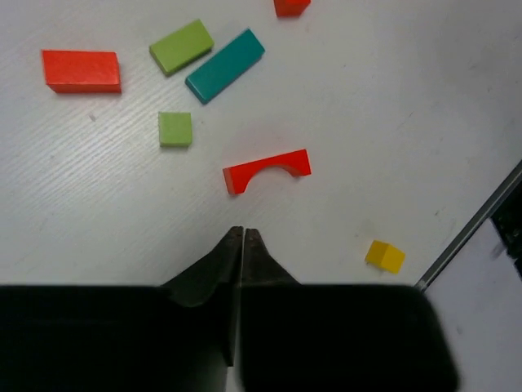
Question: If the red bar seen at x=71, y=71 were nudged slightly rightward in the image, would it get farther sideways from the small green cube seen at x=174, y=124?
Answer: no

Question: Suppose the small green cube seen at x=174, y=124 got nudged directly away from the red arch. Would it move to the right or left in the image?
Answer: left

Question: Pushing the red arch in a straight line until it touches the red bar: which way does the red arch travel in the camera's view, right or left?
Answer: left

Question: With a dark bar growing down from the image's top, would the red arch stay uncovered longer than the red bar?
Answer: yes

